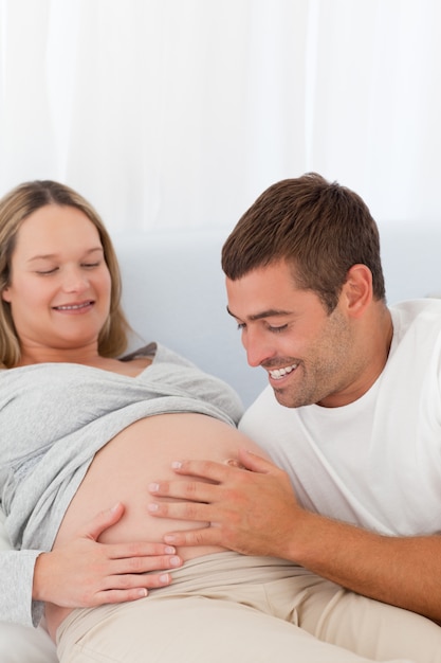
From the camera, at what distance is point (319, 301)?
4.94 ft

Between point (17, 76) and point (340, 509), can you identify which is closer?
point (340, 509)

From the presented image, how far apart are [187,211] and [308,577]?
1300mm

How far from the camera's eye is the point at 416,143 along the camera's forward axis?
270cm

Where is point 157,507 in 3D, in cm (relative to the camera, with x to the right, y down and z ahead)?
(-10, 28, 144)

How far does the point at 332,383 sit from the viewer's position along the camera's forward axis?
1.54 m

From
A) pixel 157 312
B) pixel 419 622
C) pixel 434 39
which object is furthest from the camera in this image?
pixel 434 39

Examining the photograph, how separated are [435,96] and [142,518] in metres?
1.74

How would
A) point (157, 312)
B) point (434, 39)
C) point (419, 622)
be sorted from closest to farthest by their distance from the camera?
point (419, 622), point (157, 312), point (434, 39)

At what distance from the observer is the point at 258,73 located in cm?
254

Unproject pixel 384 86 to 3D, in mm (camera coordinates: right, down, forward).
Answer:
(487, -727, 2660)

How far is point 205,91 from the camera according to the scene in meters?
2.49

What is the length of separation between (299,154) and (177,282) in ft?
2.19

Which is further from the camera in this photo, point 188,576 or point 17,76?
point 17,76

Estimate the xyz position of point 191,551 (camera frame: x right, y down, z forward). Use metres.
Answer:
(-0.05, 0.35, 1.44)

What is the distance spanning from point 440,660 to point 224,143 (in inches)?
64.2

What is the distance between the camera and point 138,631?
129 centimetres

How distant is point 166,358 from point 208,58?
0.93 meters

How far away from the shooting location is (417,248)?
2.30 m

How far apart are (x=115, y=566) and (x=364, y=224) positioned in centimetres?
71

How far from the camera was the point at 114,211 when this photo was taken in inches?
96.8

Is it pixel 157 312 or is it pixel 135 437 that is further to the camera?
pixel 157 312

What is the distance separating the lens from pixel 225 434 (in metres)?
1.62
